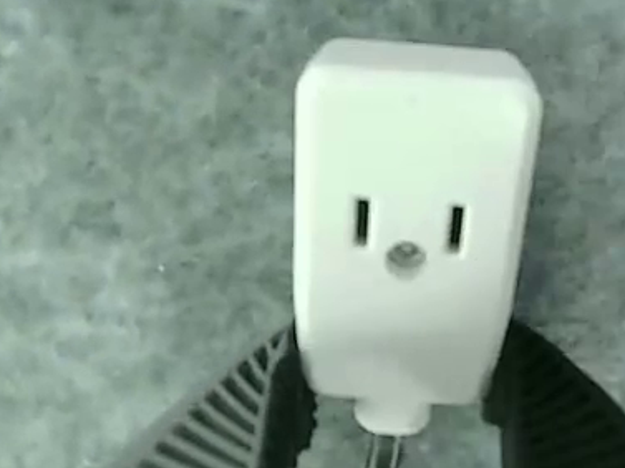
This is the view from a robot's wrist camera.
I'm about to grab the white plug near [416, 136]. How wide is it?
3.0 cm
Can you tell how far the white plug near [416, 136] is from the camera?
9.3 cm
How long is the white plug near [416, 136]?
5.7 cm
